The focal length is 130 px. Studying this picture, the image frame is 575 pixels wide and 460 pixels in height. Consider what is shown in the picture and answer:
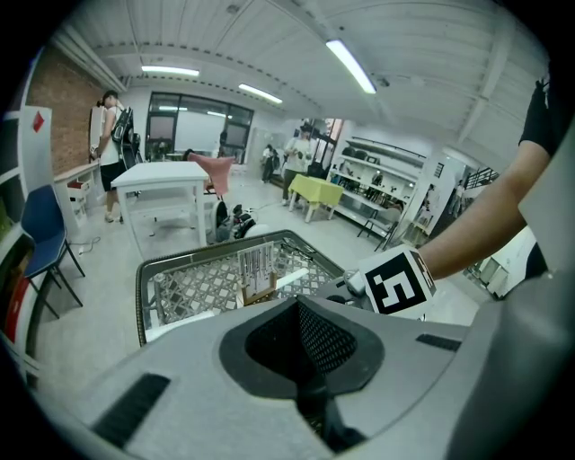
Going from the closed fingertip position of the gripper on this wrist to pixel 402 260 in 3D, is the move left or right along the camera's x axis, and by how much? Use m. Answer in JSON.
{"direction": "right", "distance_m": 0.100}

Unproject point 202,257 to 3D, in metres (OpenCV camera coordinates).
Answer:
(-0.290, 0.085, 0.387)

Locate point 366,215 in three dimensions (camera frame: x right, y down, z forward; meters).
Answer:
(1.905, -0.410, 3.290)

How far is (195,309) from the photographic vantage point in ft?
0.831

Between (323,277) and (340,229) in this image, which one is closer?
(323,277)

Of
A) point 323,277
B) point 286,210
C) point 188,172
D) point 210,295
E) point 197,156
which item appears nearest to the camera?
point 210,295

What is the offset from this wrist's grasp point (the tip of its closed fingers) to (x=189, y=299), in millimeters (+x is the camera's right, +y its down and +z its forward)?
(-263, 116, 156)

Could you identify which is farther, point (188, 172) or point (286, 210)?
point (286, 210)

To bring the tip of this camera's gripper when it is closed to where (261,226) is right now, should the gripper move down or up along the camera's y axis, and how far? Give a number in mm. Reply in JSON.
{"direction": "up", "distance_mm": 88}

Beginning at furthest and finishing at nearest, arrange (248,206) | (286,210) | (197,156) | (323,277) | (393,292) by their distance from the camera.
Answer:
(286,210)
(248,206)
(197,156)
(323,277)
(393,292)

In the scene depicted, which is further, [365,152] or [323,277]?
[365,152]

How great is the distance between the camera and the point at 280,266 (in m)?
0.464

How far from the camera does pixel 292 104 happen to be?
3.368 m

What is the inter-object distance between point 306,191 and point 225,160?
1.359 metres

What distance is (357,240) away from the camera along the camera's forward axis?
2469 millimetres

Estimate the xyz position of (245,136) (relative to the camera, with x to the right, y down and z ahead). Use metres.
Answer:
(-1.729, -3.487, 4.267)

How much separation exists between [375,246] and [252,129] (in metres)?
5.333

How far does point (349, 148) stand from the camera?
2.848m

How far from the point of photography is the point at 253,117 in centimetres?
394.9

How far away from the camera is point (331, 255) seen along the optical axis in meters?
1.828

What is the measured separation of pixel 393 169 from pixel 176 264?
180.02 inches

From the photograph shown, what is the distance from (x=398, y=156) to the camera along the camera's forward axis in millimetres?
2264

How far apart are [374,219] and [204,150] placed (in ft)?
17.432

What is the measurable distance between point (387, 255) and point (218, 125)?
5.541 m

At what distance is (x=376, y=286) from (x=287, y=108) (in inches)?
217.98

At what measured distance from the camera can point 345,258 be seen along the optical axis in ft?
6.128

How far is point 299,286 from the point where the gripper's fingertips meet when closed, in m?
0.324
